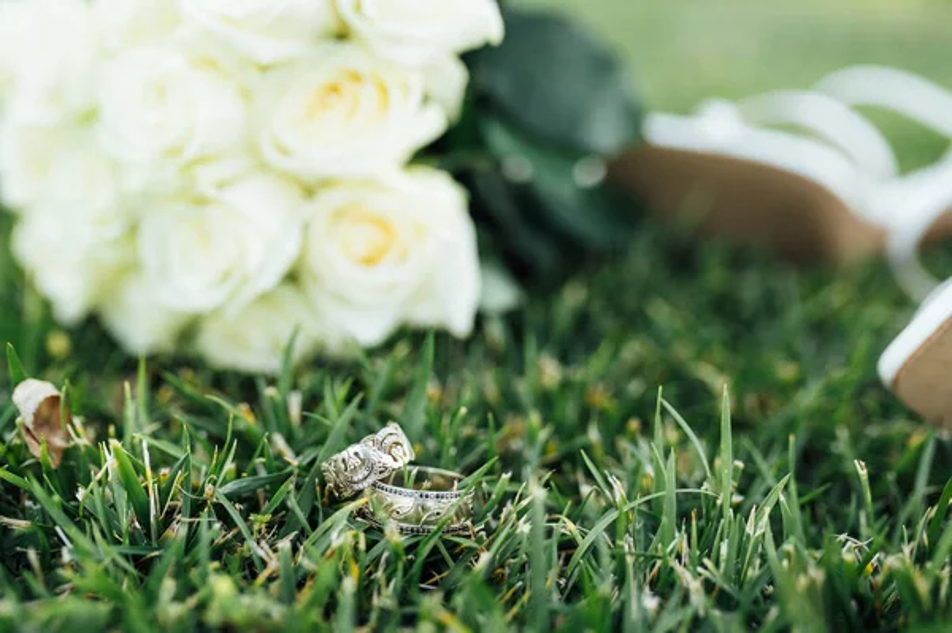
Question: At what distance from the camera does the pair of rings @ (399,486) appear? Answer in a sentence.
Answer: The estimated depth of the pair of rings @ (399,486) from the camera is 35 cm.

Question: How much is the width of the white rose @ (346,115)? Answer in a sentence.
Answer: To fit around the white rose @ (346,115), the fingers should spread 5 cm.

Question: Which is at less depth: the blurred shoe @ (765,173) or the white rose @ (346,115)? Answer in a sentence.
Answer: Of the blurred shoe @ (765,173) and the white rose @ (346,115), the lower depth value goes to the white rose.

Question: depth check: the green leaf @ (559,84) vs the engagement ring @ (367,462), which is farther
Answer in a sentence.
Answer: Out of the green leaf @ (559,84) and the engagement ring @ (367,462), the one further from the camera is the green leaf.

